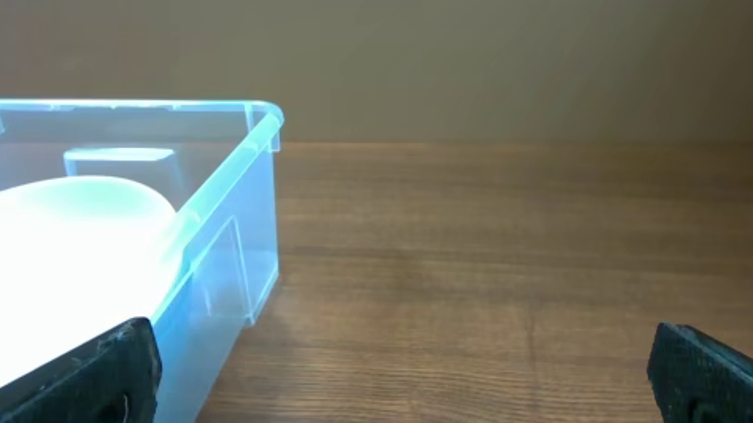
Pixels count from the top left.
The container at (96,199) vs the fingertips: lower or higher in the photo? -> Higher
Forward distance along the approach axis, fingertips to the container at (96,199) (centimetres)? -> 23.4 cm
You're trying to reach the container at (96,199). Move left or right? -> Left
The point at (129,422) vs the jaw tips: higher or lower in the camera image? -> Lower
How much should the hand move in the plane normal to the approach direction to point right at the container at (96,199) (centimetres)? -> 22.3 cm left, 10.3 cm down
